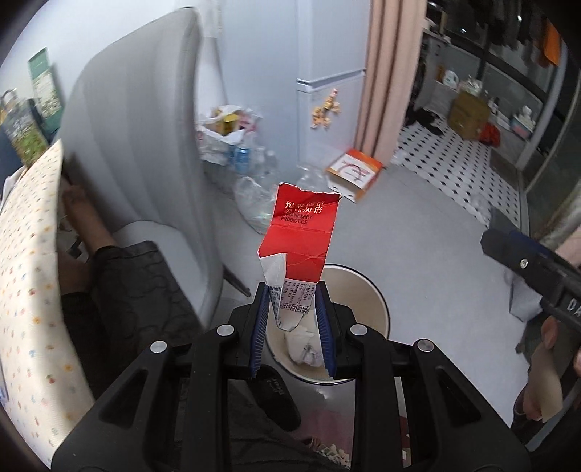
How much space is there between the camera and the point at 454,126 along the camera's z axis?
64.41 inches

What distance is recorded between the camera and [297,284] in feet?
0.42

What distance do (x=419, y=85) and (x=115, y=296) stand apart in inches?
82.58

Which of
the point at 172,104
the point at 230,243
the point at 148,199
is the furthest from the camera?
the point at 230,243

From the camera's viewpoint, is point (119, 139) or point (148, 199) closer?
point (119, 139)

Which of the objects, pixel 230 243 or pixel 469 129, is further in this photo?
pixel 469 129

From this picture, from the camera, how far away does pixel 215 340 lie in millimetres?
70

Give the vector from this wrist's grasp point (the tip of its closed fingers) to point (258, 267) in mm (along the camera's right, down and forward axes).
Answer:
(-130, 110, 770)

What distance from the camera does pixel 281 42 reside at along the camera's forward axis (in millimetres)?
553

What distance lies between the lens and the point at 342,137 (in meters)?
1.03

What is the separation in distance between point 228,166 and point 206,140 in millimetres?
153

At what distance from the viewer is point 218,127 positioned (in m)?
0.92

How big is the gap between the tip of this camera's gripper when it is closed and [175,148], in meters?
0.21

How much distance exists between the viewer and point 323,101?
2.433 feet

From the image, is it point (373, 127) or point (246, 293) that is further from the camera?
point (373, 127)

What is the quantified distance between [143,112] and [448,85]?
2.75m

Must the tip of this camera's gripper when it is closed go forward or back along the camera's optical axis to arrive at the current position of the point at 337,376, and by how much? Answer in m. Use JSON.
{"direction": "back", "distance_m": 0.067}

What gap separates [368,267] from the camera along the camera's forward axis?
89.3cm

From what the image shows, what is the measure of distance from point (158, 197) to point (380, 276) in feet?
2.75

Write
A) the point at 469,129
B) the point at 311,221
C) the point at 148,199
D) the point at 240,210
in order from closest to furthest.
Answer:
1. the point at 311,221
2. the point at 148,199
3. the point at 240,210
4. the point at 469,129

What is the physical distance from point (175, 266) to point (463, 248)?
4.125ft

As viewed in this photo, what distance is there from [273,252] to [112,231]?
1.934ft

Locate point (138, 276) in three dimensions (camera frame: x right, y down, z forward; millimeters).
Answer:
(-286, 82, 346)

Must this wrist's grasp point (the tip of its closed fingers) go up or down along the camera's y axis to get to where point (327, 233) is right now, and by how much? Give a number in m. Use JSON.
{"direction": "up", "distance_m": 0.034}

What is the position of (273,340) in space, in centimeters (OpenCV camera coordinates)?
(-3.3, 21.0, 40.0)

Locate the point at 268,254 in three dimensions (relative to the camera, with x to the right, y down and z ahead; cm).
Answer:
(-1.4, 1.4, 13.9)

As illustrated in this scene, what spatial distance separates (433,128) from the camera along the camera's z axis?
5.294ft
